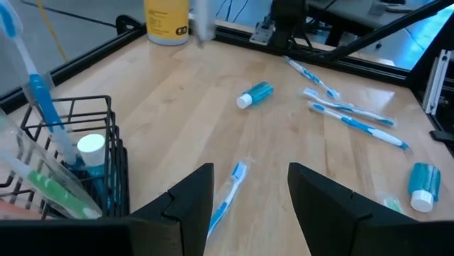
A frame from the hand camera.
Relative to the jaws, the side-to-side position of the blue toothbrush at pixel (224, 205) is 0.6 in left.
The estimated depth of the blue toothbrush at pixel (224, 205) from the camera is 11.0 in.
The up/down offset of the blue toothbrush at pixel (224, 205) from the tool axis, in the gripper's frame, is 5.0 in down.
